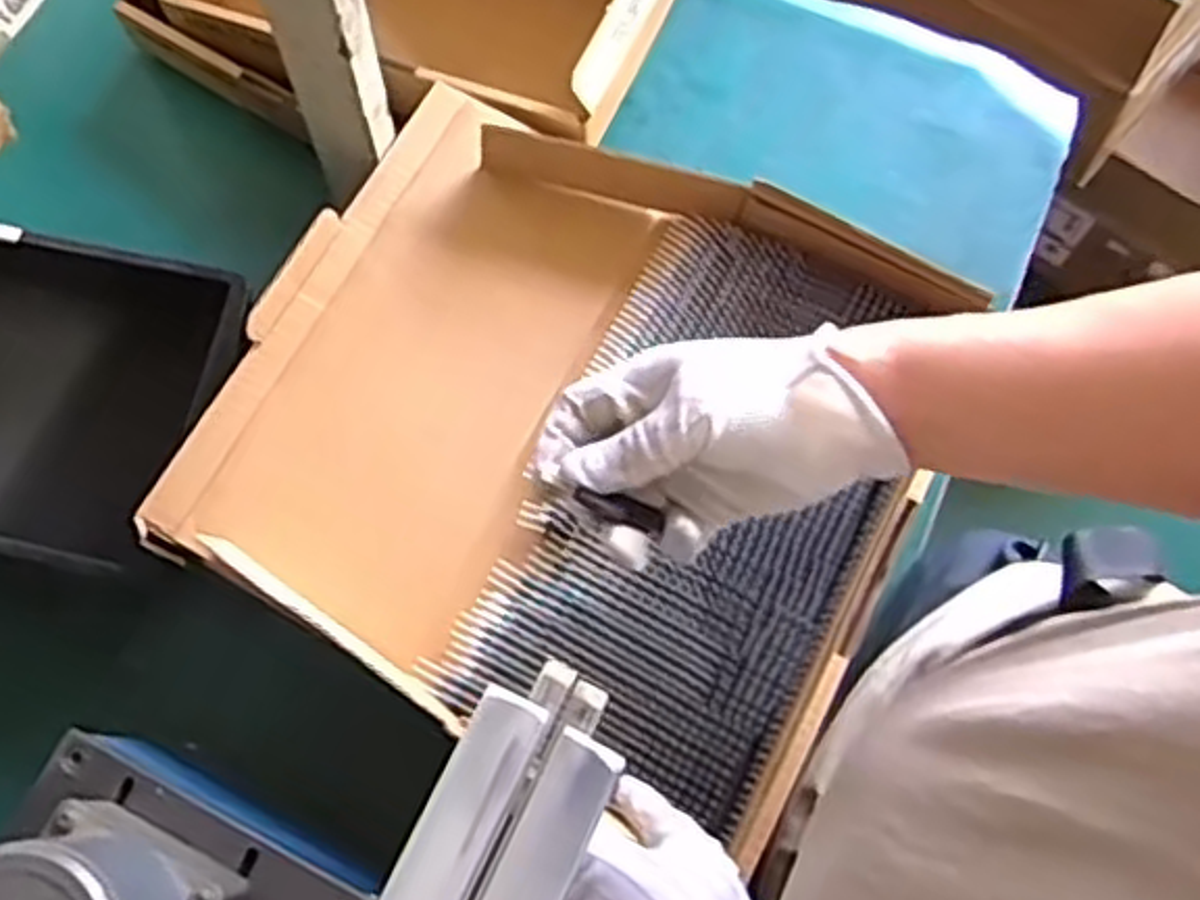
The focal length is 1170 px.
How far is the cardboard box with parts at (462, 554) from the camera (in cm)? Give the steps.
Endpoints: (250, 312), (877, 604)
True span ~ 38.8 cm
Apparent span = sqrt((877 - 250)**2 + (604 - 312)**2) = 692 px
Distance from the camera = focal length * true span / apparent span = 1170 * 38.8 / 692 = 65.6 cm
